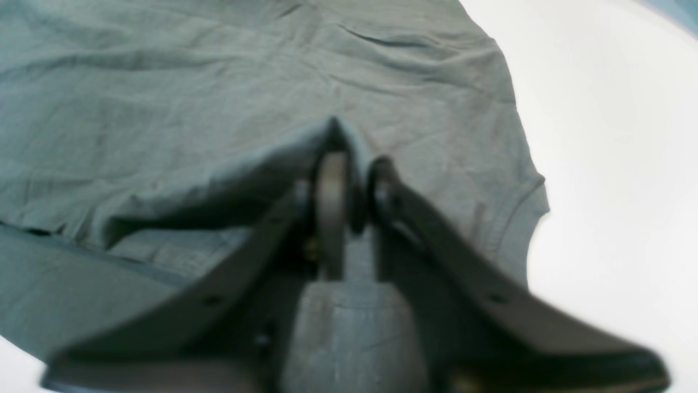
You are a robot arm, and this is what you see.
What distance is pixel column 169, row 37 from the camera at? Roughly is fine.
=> 9 in
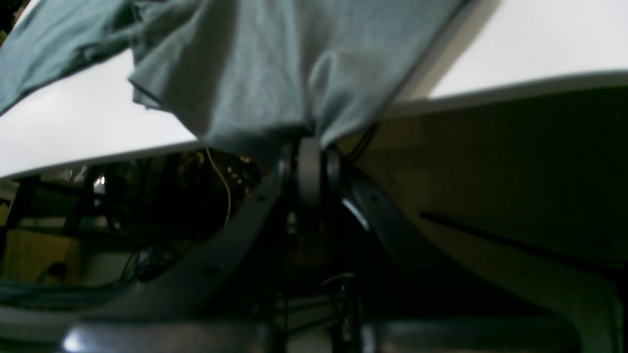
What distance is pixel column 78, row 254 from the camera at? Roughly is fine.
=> 47 in
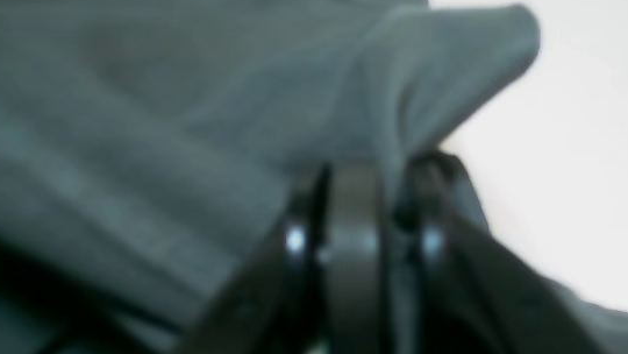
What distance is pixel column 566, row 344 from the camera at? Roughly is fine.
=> 3 in
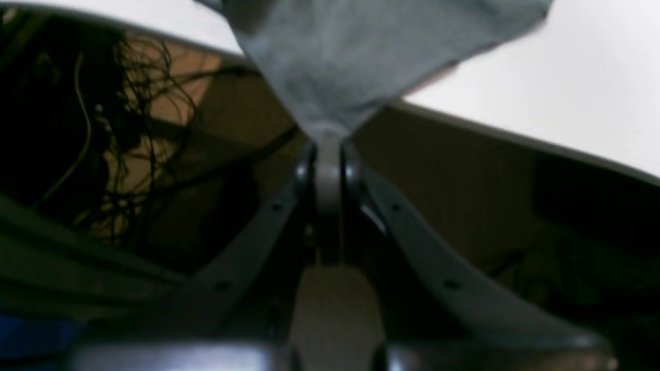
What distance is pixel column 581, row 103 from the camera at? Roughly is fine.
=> 8 in
